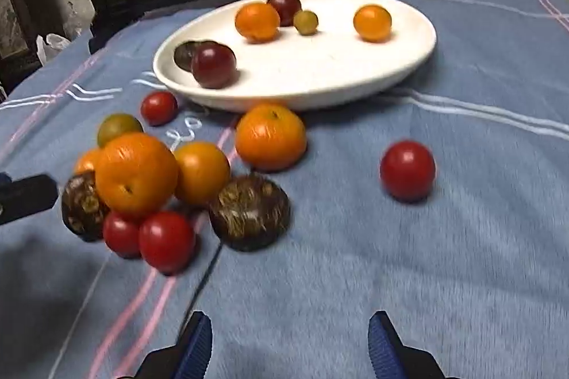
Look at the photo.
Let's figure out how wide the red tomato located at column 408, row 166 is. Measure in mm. I'd say 29 mm.
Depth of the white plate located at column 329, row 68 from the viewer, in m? It's about 0.279 m away.
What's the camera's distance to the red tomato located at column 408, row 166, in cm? Estimated at 17.0 cm.
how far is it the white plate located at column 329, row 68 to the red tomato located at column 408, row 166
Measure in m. Straight line: 0.155 m.
